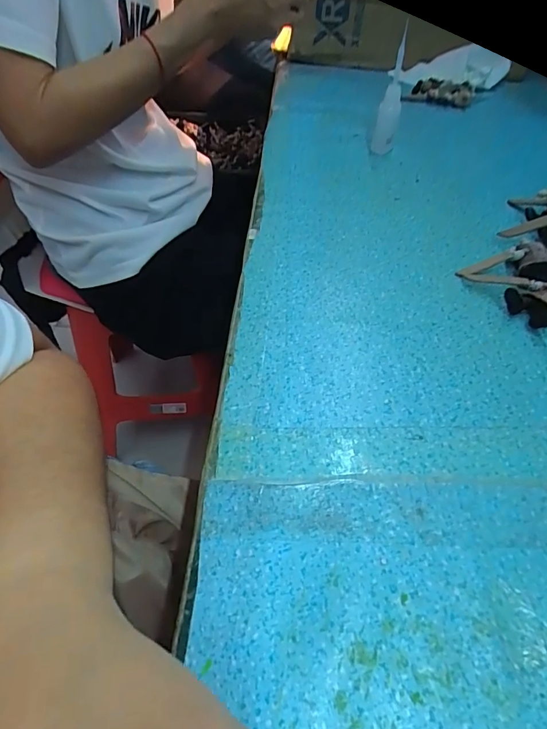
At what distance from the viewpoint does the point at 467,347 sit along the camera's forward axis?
0.295m

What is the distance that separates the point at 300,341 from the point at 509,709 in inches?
8.44

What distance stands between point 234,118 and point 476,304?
3.224 ft

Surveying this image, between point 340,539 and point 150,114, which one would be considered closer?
point 340,539

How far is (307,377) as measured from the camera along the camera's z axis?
0.276 metres

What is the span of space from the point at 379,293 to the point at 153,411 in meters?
0.675

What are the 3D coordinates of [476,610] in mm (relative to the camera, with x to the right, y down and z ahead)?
(91, 111, 192)

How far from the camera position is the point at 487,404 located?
265 mm

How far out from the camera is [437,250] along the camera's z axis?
14.48 inches

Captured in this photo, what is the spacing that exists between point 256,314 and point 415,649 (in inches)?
8.61

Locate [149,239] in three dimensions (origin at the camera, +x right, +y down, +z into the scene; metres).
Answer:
(-0.162, -0.163, 0.557)

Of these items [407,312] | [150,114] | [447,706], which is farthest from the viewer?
[150,114]

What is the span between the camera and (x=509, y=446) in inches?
9.71

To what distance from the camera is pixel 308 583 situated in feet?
0.649

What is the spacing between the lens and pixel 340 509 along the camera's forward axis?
0.723 ft

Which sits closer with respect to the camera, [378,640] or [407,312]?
[378,640]

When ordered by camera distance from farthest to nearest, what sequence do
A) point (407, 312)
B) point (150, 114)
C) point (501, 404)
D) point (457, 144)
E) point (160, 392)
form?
point (160, 392)
point (150, 114)
point (457, 144)
point (407, 312)
point (501, 404)

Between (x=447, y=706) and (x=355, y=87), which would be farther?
(x=355, y=87)

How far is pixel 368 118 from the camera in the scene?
0.495 meters

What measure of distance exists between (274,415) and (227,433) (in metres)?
0.031

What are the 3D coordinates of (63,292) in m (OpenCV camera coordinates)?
(-0.334, -0.114, 0.675)

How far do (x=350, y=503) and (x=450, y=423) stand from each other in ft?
0.273

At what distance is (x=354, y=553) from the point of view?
206mm
